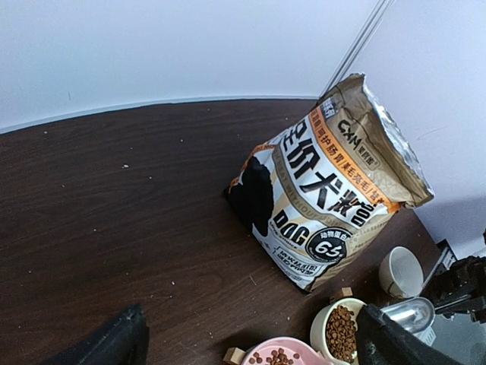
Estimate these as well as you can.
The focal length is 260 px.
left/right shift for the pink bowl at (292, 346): Right: 60mm.
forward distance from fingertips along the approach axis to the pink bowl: 137mm.
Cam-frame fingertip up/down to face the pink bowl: Down.
